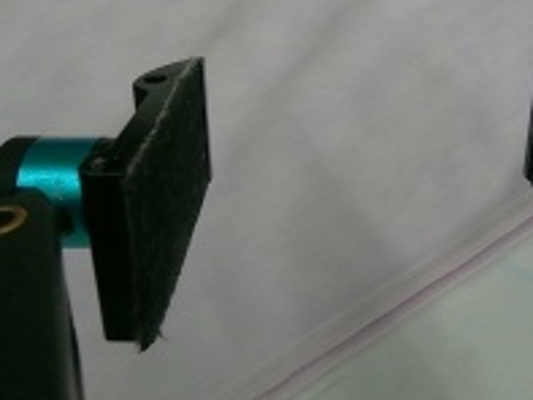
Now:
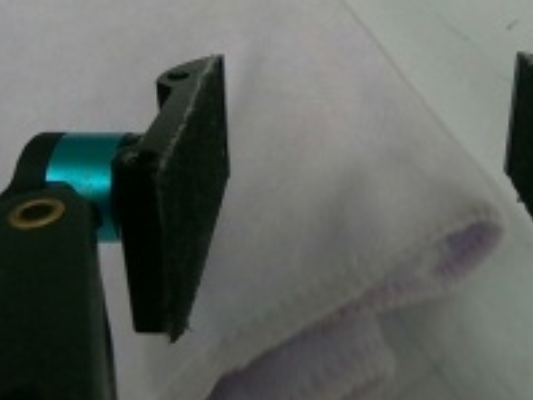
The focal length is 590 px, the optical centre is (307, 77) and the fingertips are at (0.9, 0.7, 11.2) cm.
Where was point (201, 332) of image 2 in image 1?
[176, 339]
